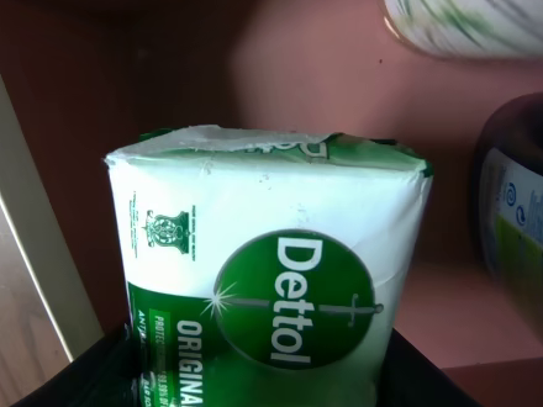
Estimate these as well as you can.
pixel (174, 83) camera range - 0.167 m.
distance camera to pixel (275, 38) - 0.159 m.
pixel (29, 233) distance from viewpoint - 0.097 m.
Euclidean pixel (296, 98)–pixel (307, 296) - 0.115 m.
